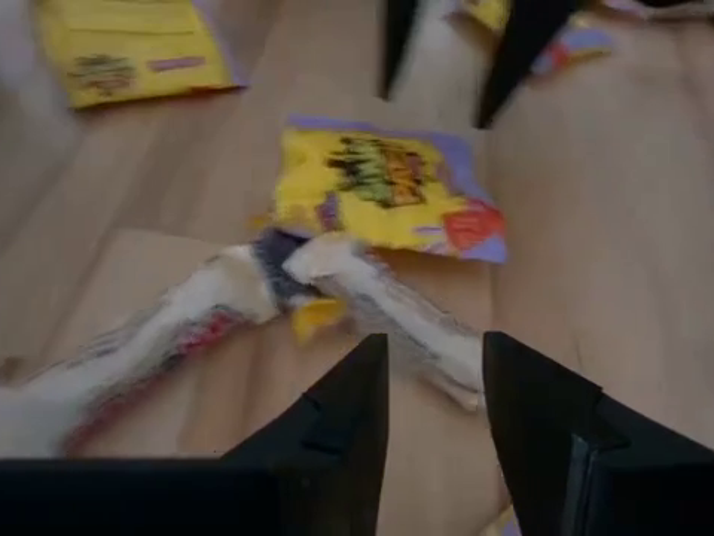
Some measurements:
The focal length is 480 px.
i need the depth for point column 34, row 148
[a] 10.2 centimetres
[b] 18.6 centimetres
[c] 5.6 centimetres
b
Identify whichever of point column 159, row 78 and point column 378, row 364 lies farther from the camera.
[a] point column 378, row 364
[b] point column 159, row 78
b
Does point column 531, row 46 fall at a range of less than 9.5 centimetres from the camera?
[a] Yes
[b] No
b
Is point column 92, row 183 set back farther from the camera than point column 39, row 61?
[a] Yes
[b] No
b
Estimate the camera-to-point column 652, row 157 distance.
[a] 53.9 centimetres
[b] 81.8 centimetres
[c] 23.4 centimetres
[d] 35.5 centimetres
c
